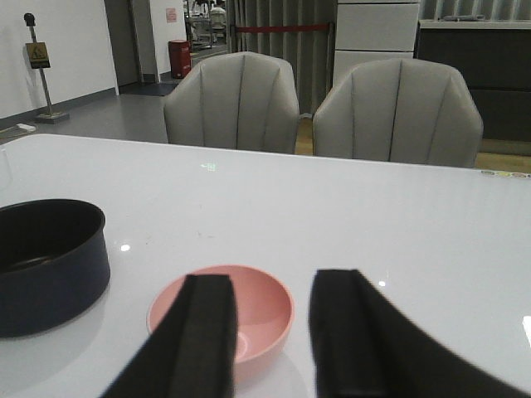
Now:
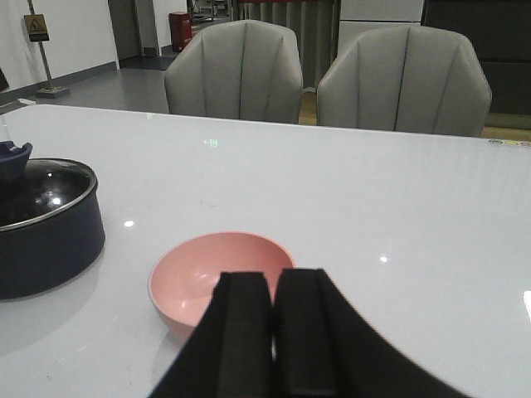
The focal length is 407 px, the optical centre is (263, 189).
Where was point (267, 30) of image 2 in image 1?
[264, 62]
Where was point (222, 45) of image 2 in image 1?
[221, 75]
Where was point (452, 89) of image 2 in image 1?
[445, 120]
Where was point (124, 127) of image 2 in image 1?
[124, 157]
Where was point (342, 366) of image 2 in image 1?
on the gripper
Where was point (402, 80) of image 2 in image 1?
[396, 110]
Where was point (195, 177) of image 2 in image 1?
[194, 208]
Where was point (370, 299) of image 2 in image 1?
hidden
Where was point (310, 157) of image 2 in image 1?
[307, 187]
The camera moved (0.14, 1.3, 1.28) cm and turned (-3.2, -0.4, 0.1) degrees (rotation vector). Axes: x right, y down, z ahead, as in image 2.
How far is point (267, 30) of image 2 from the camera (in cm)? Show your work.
In image 1: (264, 62)
Lens distortion: small
With the camera's turn undone = (264, 62) rotated by (3.2, 0.4, -0.1) degrees = (267, 37)
Disparity in y = 37 − 30 = 7 px, too small to triangulate
Estimated depth ≈ 132.4 cm
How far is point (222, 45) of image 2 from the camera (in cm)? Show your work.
In image 1: (221, 75)
Lens distortion: small
With the camera's turn undone = (221, 75) rotated by (3.2, 0.4, -0.1) degrees = (223, 50)
Disparity in y = 50 − 45 = 5 px, too small to triangulate
Estimated depth ≈ 135.1 cm
